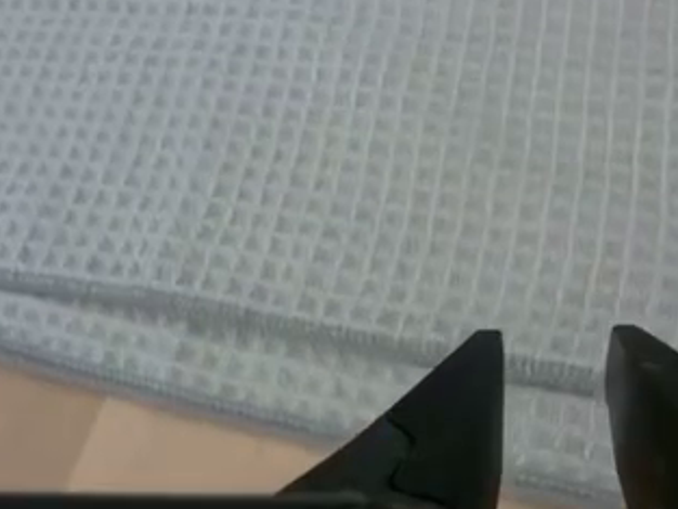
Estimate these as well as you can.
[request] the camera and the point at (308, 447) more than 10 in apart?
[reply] no
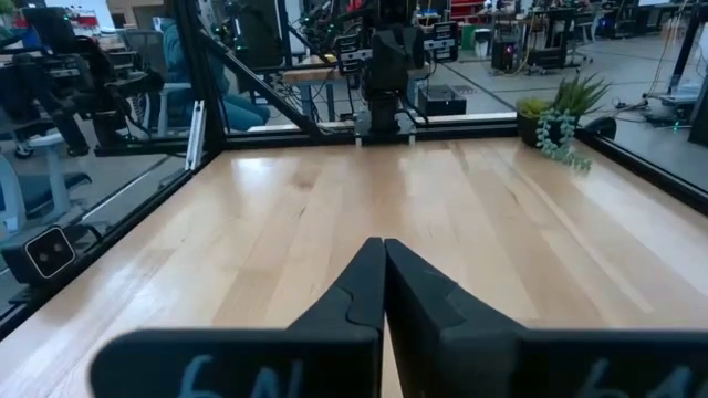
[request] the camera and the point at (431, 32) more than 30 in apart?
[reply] no
